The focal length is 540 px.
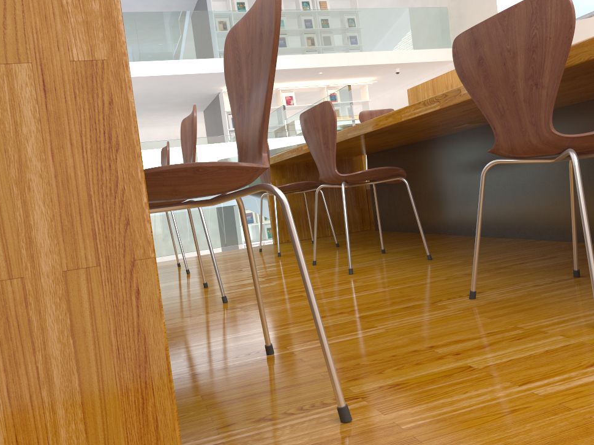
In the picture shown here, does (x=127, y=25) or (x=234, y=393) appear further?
(x=127, y=25)

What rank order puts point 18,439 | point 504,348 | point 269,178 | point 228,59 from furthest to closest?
point 269,178 → point 228,59 → point 504,348 → point 18,439

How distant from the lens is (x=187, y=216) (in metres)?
3.66

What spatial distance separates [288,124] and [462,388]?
489 cm

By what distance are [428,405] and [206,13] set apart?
8508 millimetres

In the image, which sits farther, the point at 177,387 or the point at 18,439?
the point at 177,387

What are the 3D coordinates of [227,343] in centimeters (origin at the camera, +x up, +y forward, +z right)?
(-30, 133, -17)

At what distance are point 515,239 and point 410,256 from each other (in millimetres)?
531

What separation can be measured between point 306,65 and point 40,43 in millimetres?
8809

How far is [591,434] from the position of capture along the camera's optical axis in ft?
2.24

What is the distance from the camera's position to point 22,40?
1.19 feet

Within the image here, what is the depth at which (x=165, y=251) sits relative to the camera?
361cm

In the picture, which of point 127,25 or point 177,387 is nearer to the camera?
point 177,387

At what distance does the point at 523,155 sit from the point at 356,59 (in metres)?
8.20

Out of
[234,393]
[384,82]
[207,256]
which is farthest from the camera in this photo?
[384,82]

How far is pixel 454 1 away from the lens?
9.59 meters

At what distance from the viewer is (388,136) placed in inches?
102

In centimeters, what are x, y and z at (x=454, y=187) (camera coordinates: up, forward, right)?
(19, 298, 86)

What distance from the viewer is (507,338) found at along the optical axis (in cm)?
111

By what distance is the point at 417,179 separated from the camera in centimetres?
332

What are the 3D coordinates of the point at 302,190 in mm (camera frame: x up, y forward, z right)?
(193, 3285, 35)

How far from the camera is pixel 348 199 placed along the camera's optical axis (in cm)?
403

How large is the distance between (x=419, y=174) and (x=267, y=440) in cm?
271
